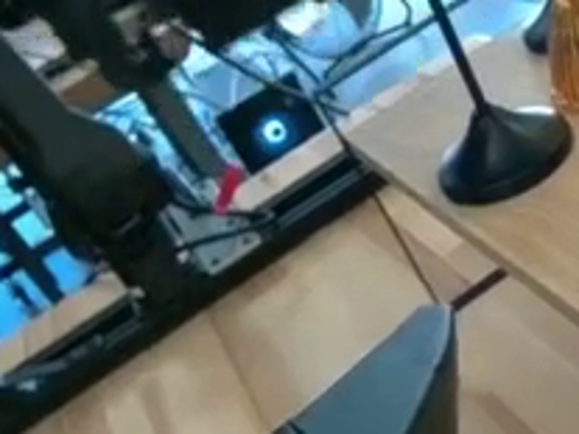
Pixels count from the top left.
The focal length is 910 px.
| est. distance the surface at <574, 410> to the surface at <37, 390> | 17.8 inches |
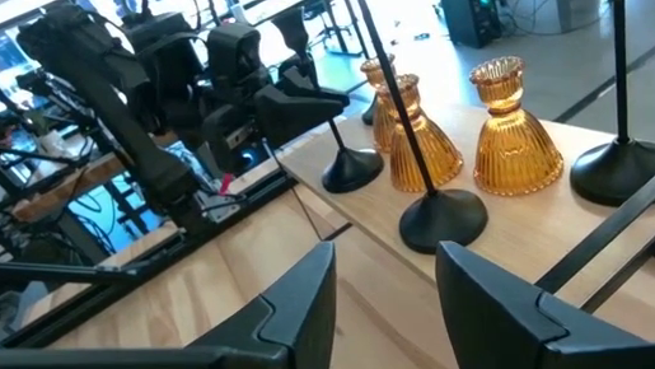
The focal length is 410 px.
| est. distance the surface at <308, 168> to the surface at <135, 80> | 9.1 inches |
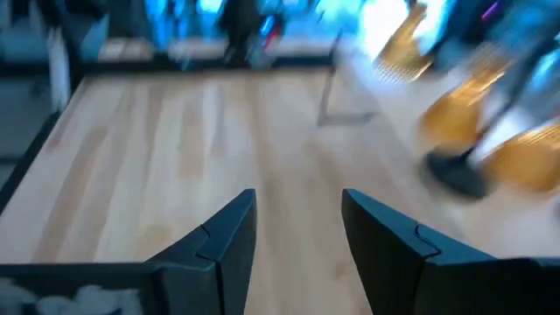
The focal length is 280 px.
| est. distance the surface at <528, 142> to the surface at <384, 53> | 7.6 inches |
